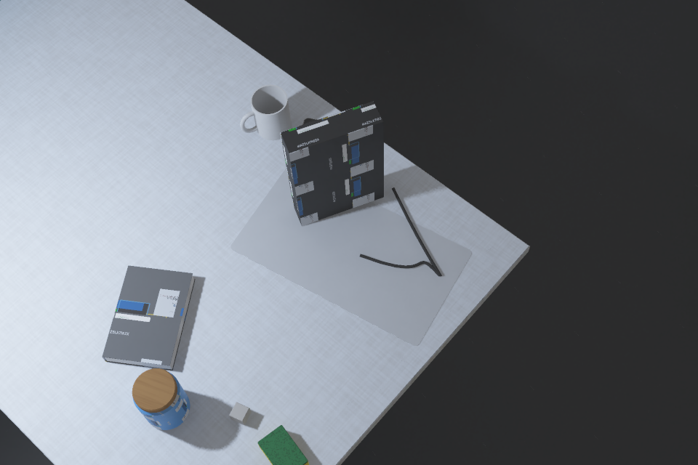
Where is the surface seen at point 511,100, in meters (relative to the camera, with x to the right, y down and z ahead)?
(0.550, -0.447, 3.090)

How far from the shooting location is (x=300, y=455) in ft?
5.530

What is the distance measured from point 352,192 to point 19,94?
2.777ft

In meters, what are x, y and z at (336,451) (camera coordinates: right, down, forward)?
(-0.024, 0.413, 1.720)

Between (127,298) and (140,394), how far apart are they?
0.261 metres

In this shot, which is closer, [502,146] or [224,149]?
[224,149]

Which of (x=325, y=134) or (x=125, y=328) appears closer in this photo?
(x=325, y=134)

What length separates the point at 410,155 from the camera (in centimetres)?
300.3

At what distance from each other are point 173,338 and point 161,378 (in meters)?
0.146

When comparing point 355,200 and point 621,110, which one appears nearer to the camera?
point 355,200

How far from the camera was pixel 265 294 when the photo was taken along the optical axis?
187.5 cm

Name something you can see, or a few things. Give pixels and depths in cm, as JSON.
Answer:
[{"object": "sponge", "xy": [281, 448], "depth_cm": 169.3}, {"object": "cube", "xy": [240, 413], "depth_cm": 173.0}]

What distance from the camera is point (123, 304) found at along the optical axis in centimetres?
184.4

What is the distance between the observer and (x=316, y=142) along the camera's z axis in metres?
1.700

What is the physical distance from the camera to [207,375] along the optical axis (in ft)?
5.899

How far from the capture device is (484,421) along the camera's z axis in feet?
8.472

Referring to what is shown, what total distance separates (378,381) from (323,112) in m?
0.649

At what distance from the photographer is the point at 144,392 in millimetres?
1659
